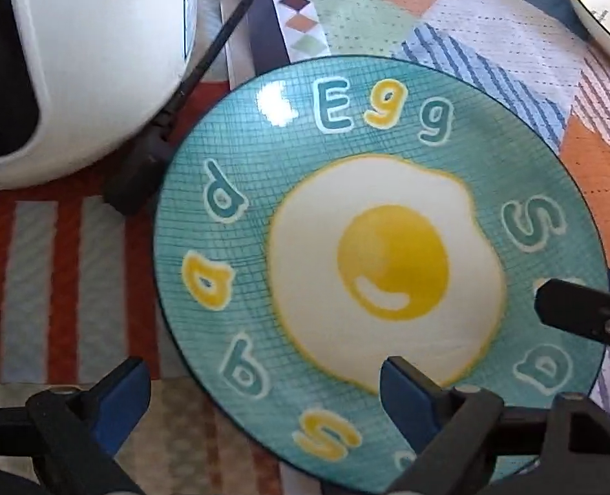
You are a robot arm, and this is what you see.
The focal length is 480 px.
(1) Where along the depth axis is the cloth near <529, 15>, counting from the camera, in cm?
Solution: The range from the camera to the cloth near <529, 15> is 35.6 cm.
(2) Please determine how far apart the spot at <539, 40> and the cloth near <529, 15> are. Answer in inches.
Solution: In the real scene, the spot at <539, 40> and the cloth near <529, 15> are separated by 1.4 in, point to point.
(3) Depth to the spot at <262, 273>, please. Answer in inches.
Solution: Measured from the camera, the spot at <262, 273> is 7.9 in away.
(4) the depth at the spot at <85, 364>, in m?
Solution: From the lens, the spot at <85, 364> is about 0.179 m away.
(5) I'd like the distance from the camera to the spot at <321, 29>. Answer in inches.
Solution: The spot at <321, 29> sits 11.8 in from the camera.
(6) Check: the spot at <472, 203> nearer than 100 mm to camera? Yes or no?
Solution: No.
